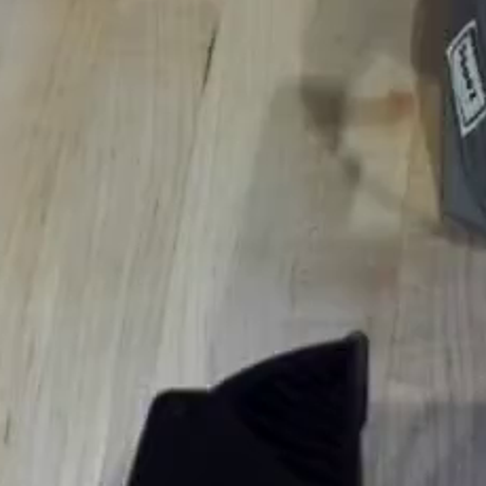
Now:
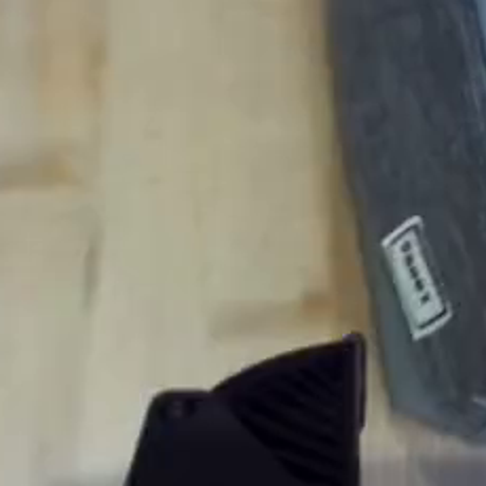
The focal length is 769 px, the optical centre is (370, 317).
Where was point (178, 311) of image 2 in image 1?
[280, 98]
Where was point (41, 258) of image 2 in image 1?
[167, 45]
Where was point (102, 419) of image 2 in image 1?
[209, 183]
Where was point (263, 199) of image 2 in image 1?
[363, 5]
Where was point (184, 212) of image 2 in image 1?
[292, 12]
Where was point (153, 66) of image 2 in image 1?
out of view
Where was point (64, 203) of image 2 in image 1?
out of view
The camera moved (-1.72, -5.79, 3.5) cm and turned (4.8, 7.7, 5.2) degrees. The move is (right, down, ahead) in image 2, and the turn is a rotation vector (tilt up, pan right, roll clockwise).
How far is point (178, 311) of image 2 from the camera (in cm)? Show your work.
In image 1: (280, 98)
Lens distortion: small
Without the rotation = (280, 98) rotated by (-4.8, -7.7, -5.2) degrees = (159, 175)
Disparity in y = 175 - 311 = -136 px
Pixels from centre = 175 - 317 = -142 px
Depth = (focal length · move down - pixels from centre · move ahead) / disparity = (769 · (-5.79) - (-142) · 3.5) / (-136) = (-4452.51 - (-497)) / (-136) = -3955.51 / (-136) = 29.1 cm
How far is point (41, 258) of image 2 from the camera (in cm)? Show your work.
In image 1: (167, 45)
Lens distortion: small
Without the rotation = (167, 45) rotated by (-4.8, -7.7, -5.2) degrees = (37, 129)
Disparity in y = 129 - 258 = -129 px
Pixels from centre = 129 - 317 = -188 px
Depth = (focal length · move down - pixels from centre · move ahead) / disparity = (769 · (-5.79) - (-188) · 3.5) / (-129) = (-4452.51 - (-658)) / (-129) = -3794.51 / (-129) = 29.4 cm
